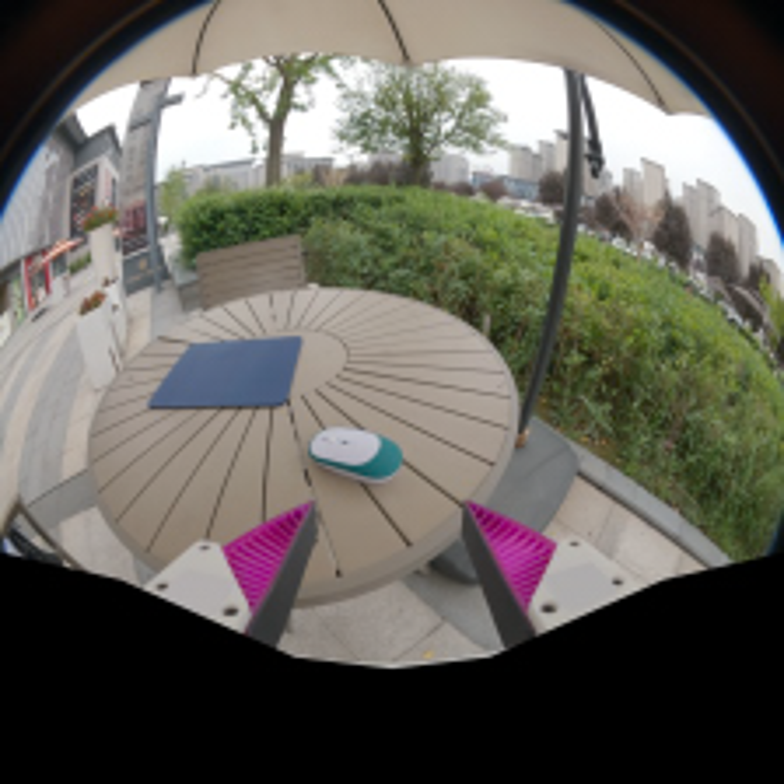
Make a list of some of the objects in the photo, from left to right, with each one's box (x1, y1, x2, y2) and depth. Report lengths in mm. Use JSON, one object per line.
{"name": "dark blue mouse pad", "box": [147, 336, 301, 410], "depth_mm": 465}
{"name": "green tree", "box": [161, 161, 189, 224], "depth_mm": 3113}
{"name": "brown wooden chair", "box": [196, 234, 308, 308], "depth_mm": 1160}
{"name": "green tree", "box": [200, 175, 238, 192], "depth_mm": 3567}
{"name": "white and teal mouse", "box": [308, 427, 402, 483], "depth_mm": 310}

